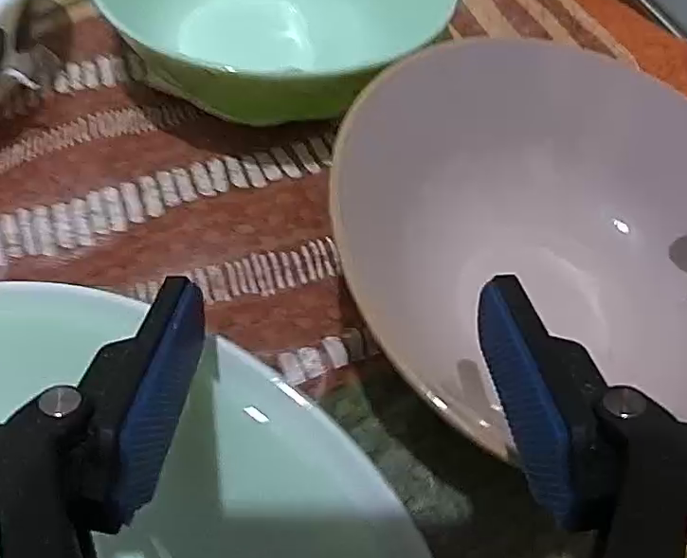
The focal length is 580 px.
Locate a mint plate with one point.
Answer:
(247,553)

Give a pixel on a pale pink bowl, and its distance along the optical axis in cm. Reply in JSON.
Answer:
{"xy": [541, 212], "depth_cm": 19.7}

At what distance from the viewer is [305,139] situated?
0.674 ft

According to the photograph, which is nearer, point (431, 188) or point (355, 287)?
point (355, 287)

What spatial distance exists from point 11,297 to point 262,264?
76mm

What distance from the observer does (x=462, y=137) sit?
0.605 ft

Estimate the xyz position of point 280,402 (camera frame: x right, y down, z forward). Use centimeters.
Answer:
(-1.5, 2.9, 13.4)

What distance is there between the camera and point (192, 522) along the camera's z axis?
0.133 m

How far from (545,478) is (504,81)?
14.5cm

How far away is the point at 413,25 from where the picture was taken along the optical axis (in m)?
0.205

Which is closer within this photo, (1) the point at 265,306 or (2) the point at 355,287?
(2) the point at 355,287

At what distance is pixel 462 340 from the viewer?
0.569ft

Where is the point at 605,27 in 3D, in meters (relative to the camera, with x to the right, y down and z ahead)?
(0.129, -0.116, 0.243)

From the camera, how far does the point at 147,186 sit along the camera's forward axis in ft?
0.618

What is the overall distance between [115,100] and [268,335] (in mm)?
113

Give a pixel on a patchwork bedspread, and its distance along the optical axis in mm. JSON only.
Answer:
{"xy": [115, 184], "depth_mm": 187}

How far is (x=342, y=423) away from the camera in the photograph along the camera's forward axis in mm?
159

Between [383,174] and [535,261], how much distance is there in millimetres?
69

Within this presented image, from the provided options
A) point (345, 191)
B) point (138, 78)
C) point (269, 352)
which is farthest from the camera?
point (138, 78)

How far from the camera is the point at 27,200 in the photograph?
0.180 meters
